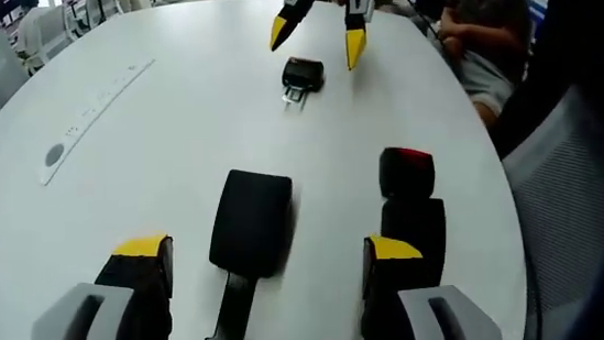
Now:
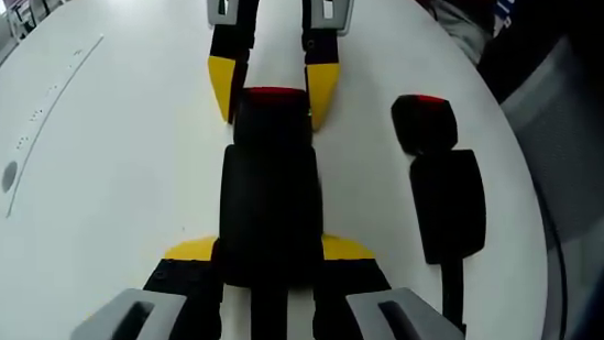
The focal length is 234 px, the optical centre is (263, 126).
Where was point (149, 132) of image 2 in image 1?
[183, 146]
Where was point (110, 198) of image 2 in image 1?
[143, 188]
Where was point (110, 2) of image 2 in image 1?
[165, 25]
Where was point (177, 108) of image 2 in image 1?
[209, 132]
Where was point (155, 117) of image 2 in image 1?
[191, 136]
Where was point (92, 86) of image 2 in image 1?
[143, 100]
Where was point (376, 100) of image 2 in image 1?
[371, 149]
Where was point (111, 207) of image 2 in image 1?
[143, 195]
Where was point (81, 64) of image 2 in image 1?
[134, 79]
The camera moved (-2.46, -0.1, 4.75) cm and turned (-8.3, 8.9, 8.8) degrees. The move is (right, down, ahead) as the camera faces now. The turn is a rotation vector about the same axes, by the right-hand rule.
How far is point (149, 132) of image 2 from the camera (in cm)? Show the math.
In image 1: (183, 146)
Lens distortion: too large to triangulate
Depth by eye ≈ 17.0 cm
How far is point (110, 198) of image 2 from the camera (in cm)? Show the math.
In image 1: (143, 188)
Lens distortion: too large to triangulate
Depth by eye ≈ 13.5 cm
